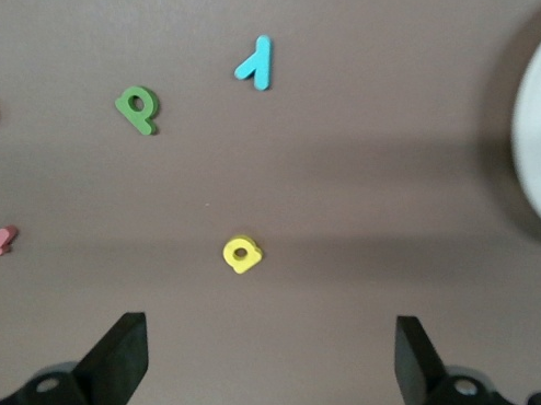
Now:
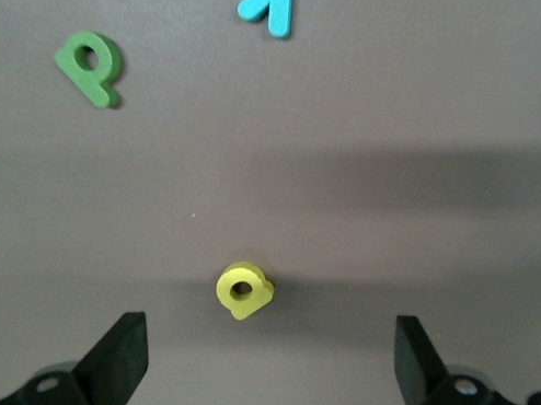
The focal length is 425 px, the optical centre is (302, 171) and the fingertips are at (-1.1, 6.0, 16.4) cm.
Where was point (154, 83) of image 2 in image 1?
[180, 118]
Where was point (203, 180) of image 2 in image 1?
[213, 180]
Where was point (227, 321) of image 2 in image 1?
[230, 274]
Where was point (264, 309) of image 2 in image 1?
[257, 265]
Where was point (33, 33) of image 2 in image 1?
[99, 86]
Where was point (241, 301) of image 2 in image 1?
[240, 261]
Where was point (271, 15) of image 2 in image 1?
[256, 76]
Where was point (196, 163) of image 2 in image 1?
[209, 170]
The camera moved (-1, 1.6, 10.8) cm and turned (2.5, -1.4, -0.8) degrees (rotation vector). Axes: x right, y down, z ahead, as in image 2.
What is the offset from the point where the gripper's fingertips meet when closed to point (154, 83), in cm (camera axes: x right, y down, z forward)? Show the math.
Match in image 1: (180, 118)
Lens distortion: small
Corrected for the turn = (180, 118) rotated by (-2.5, 1.4, 0.8) degrees = (192, 135)
Parallax in y = 135 - 83 = 52 px
Pixels from centre = 135 - 171 = -36 px
Depth = (focal length * move down - pixels from centre * move ahead) / parallax = (425 * 1.6 - (-36) * 10.8) / 52 = (680 - (-388.8)) / 52 = 1068.8 / 52 = 20.6 cm
Right of the camera = (x - centre x) * depth / focal length = (154 - 302) * 20.6 / 425 = -7.2 cm
Down from the camera = (y - centre y) * depth / focal length = (83 - 171) * 20.6 / 425 = -4.3 cm
From the fingertips = (right, down, depth) - fingertips = (-7.2, -4.3, 20.6) - (-1.1, 6.0, 16.4) = (-6.1, -10.3, 4.2) cm
Would the fingertips close on that exact spot? no
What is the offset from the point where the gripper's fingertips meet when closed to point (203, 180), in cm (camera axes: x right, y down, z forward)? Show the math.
Match in image 1: (213, 180)
Lens distortion: small
Corrected for the turn = (213, 180) rotated by (-2.5, 1.4, 0.8) degrees = (223, 197)
Parallax in x = 223 - 203 = 20 px
Pixels from centre = 223 - 302 = -79 px
Depth = (focal length * move right - pixels from centre * move ahead) / parallax = (425 * (-1) - (-79) * 10.8) / 20 = (-425 - (-853.2)) / 20 = 428.2 / 20 = 21.4 cm
Right of the camera = (x - centre x) * depth / focal length = (203 - 302) * 21.4 / 425 = -5.0 cm
Down from the camera = (y - centre y) * depth / focal length = (180 - 171) * 21.4 / 425 = 0.5 cm
From the fingertips = (right, down, depth) - fingertips = (-5.0, 0.5, 21.4) - (-1.1, 6.0, 16.4) = (-3.9, -5.5, 5.0) cm
Would the fingertips close on that exact spot? no
